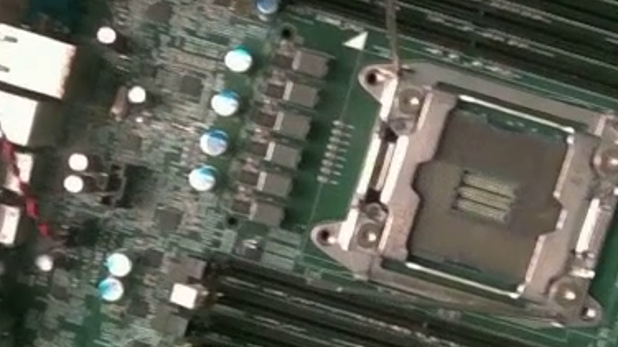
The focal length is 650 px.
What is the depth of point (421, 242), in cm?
22.1
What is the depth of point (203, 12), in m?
0.220
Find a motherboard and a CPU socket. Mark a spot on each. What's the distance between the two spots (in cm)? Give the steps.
Motherboard: at (455, 161), depth ≈ 21.8 cm
CPU socket: at (488, 194), depth ≈ 21.9 cm
Gap across the image ≈ 1.6 cm
Depth gap = 21.9 − 21.8 = 0.1 cm
Distance = √(gap across the image² + depth gap²) = √(1.6² + 0.1²) = 1.6 cm
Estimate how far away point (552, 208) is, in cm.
21.7
